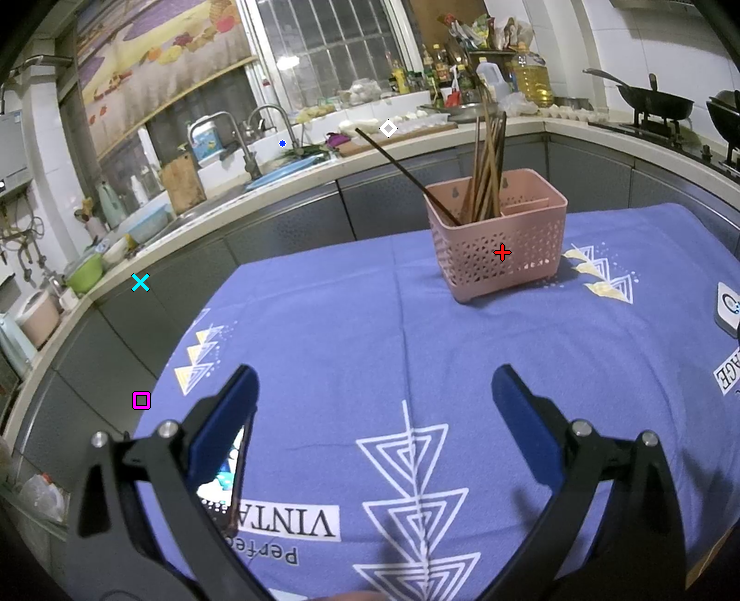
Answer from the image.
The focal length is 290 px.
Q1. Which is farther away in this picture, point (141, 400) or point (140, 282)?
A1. point (141, 400)

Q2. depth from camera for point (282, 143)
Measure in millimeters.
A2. approximately 1084 mm

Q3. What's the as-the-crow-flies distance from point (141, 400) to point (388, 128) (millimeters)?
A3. approximately 1667 mm

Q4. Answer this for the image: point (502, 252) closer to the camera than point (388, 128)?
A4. yes

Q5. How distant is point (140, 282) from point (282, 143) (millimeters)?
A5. approximately 818 mm

